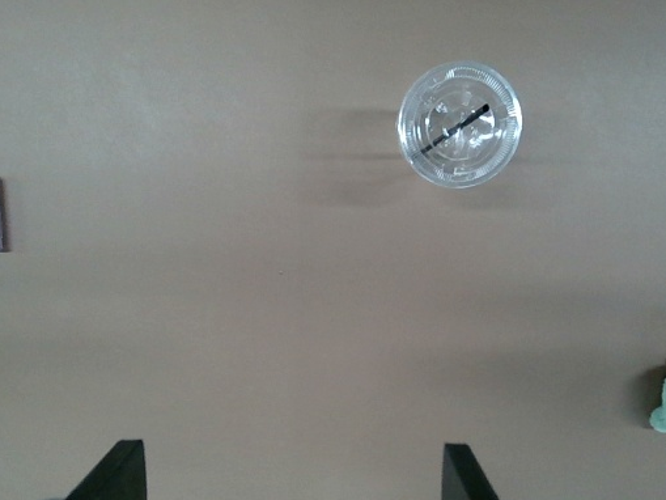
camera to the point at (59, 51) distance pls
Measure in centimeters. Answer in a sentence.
The point at (59, 51) sits 55.3 centimeters from the camera.
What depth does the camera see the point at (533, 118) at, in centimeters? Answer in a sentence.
From the viewpoint of this photo, the point at (533, 118) is 54.2 centimeters away.
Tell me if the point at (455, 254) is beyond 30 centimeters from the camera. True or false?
True.
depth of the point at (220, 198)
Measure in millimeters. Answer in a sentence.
Seen from the camera, the point at (220, 198) lies at a depth of 568 millimeters.
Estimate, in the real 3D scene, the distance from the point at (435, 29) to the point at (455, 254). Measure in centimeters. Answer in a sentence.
The real-world distance between the point at (435, 29) and the point at (455, 254) is approximately 23.9 centimeters.
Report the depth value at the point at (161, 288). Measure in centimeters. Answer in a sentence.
Measured from the camera, the point at (161, 288) is 58.6 centimeters away.
